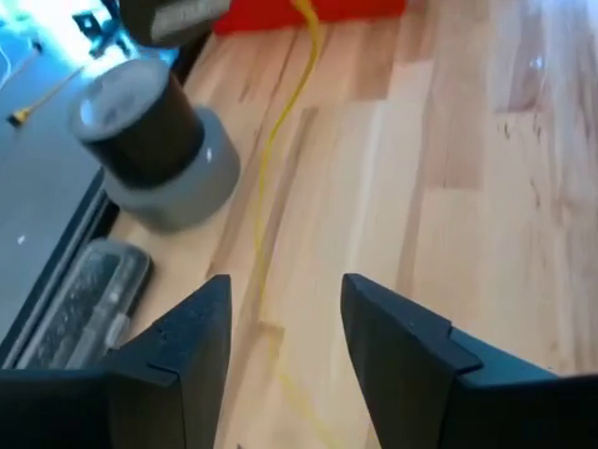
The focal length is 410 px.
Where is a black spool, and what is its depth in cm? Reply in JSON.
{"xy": [135, 124], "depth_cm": 33.3}
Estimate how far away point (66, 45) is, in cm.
299.4
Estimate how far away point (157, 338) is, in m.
0.069
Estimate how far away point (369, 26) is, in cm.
48.9
